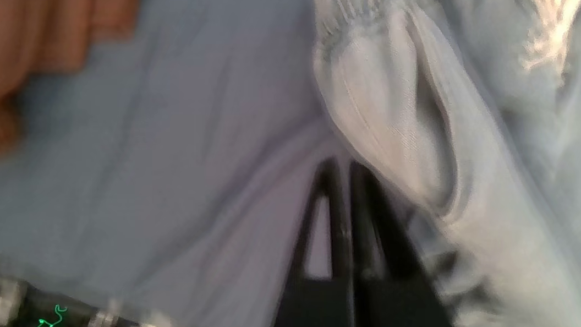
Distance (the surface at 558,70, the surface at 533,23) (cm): 2.9
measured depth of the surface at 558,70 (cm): 18.1
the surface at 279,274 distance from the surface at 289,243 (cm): 2.9
